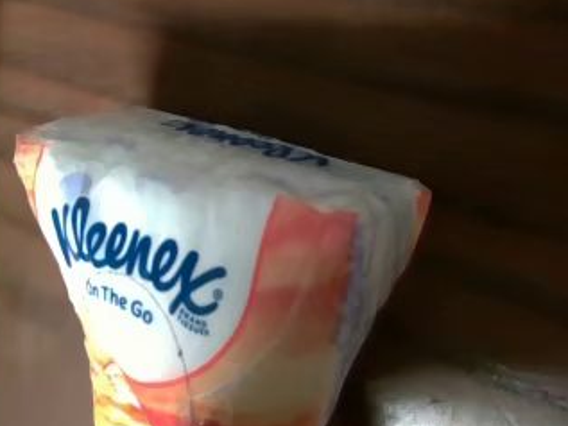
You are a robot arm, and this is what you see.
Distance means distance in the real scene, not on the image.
Distance, the spot at (117, 281) to the spot at (452, 187)? Answer: 50 millimetres
Looking at this photo, what's the depth of the spot at (364, 400)? Answer: 103 millimetres
Camera distance of the spot at (117, 281)? Answer: 68 millimetres
I'd like the distance from the camera to the spot at (294, 224). Answer: 61 millimetres
In this picture, how far from the camera is the spot at (31, 224)? Answer: 122 millimetres
What depth would a depth sensor at the camera report for the spot at (452, 154)? Answer: 88 millimetres
what is distance of the spot at (445, 392) to the camera Answer: 97 millimetres
